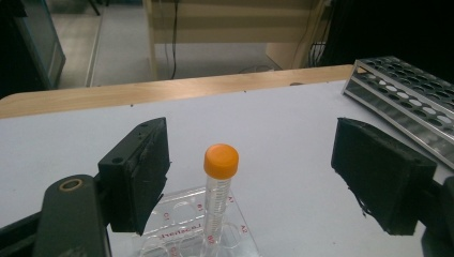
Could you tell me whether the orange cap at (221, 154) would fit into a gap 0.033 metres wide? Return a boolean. true
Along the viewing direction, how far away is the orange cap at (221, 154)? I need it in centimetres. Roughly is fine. 14 centimetres or so.
